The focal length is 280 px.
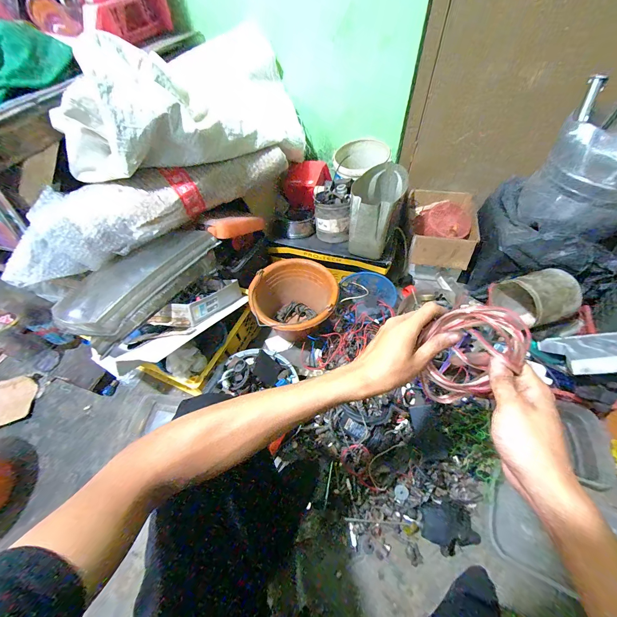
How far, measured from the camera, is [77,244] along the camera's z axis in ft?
1.89

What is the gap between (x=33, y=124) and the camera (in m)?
0.58

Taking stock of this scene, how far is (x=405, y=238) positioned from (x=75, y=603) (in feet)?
3.22

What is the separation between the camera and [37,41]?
1.945ft

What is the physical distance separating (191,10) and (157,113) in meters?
0.61

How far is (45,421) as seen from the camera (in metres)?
0.75

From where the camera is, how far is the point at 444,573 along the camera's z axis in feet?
1.85

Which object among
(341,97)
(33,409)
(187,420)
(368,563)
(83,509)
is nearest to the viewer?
(83,509)

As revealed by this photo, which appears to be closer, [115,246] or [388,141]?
[115,246]

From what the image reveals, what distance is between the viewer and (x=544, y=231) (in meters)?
0.77

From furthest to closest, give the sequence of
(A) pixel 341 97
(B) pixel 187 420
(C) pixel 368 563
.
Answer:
(A) pixel 341 97, (C) pixel 368 563, (B) pixel 187 420

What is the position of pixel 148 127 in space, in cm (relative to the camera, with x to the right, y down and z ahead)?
(-30.6, -34.7, 53.8)

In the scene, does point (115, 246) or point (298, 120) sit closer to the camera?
point (115, 246)

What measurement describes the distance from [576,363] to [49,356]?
1.33 meters

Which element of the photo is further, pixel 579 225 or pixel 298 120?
pixel 298 120

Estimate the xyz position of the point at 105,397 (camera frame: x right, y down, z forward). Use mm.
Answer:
(-571, 251, 791)

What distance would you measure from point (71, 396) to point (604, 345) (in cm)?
132.8

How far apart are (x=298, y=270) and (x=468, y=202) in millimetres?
671

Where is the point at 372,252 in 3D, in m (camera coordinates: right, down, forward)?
(0.187, -0.164, 0.825)

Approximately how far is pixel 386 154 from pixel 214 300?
68.7 cm

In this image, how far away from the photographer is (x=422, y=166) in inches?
38.15

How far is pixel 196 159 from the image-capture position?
2.210 ft

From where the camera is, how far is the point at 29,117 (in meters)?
0.57
